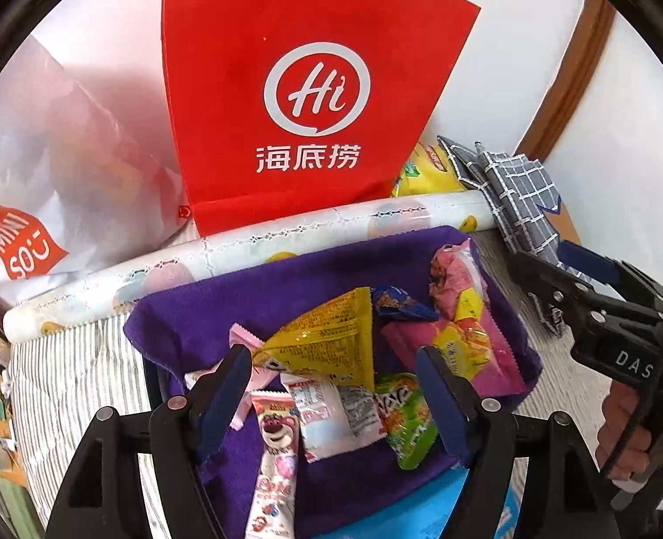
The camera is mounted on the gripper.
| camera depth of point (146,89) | 7.3 in |
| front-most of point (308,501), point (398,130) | point (308,501) |
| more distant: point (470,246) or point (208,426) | point (470,246) |
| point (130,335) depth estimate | 6.2 in |
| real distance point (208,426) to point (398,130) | 10.2 in |
